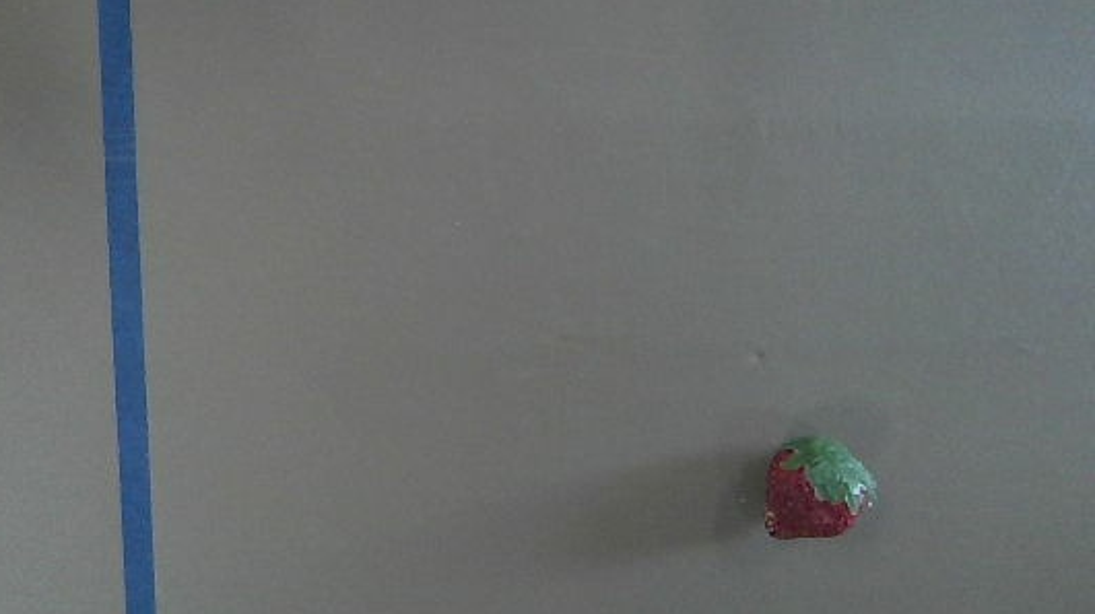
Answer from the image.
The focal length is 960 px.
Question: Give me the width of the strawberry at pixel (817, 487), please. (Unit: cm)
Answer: I'd say 3.3 cm.

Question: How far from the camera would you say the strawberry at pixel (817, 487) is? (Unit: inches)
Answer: About 11.8 in from the camera.

